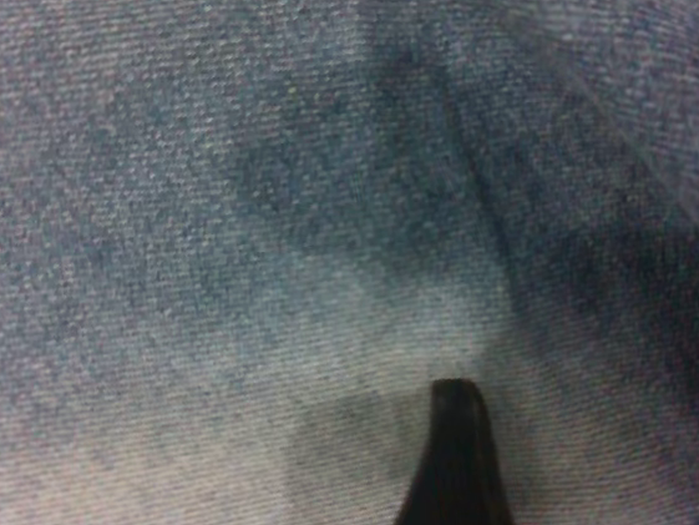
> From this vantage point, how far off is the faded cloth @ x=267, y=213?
The depth is 12.0 cm.
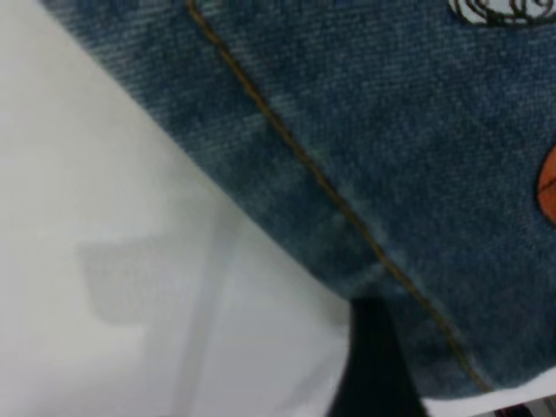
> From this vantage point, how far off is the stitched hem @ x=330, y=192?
The depth is 9.8 cm.
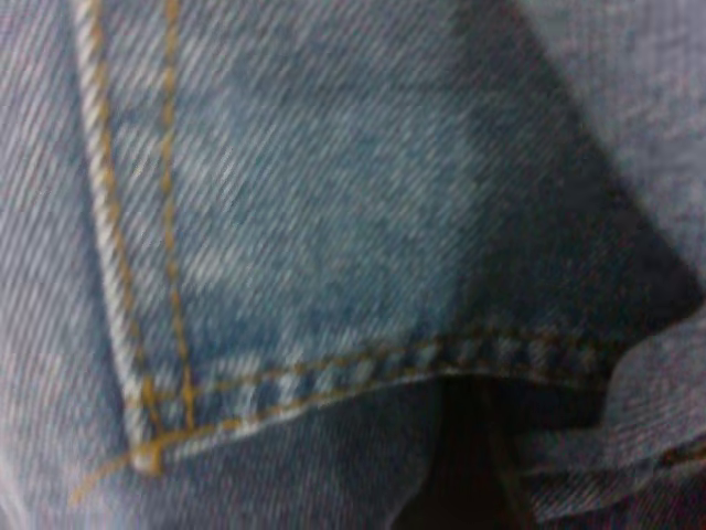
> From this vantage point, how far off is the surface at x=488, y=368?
The depth is 10.4 cm.
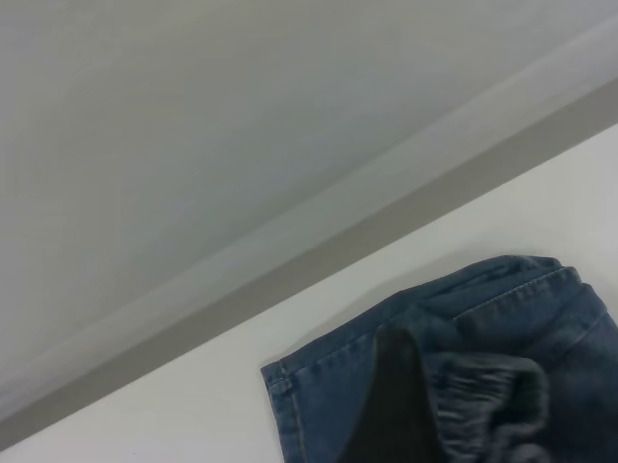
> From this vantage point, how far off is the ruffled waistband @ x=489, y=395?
The depth is 44.5 cm.
